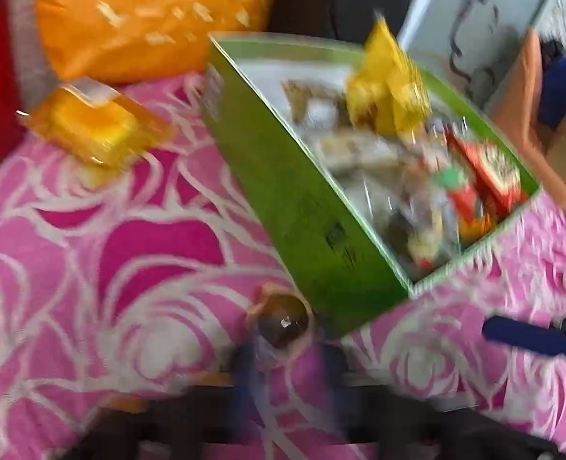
(1) At which pixel can you see a small brown wrapped sweet, and how far away, in centimeters?
Solution: (283, 321), 13.9 centimeters
